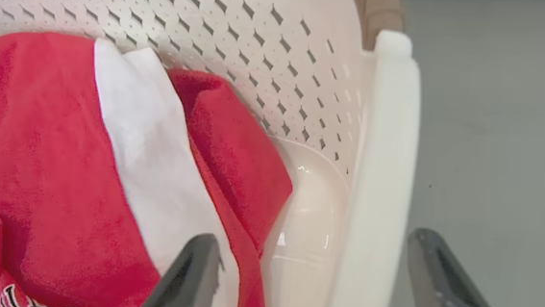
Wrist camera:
farther from viewpoint the spot at 80,76 vs the spot at 435,146	spot at 435,146
depth of the spot at 278,167 (cm)	22.7
the spot at 324,65 depth value (cm)	17.0
the spot at 458,25 depth (from camera) (cm)	26.0
the spot at 176,214 depth (cm)	20.3
depth reading for the spot at 442,94 (cm)	24.9
line length the spot at 80,76 to the spot at 278,167 (cm)	9.6
spatial distance the spot at 435,146 to the spot at 176,214 (cm)	13.5
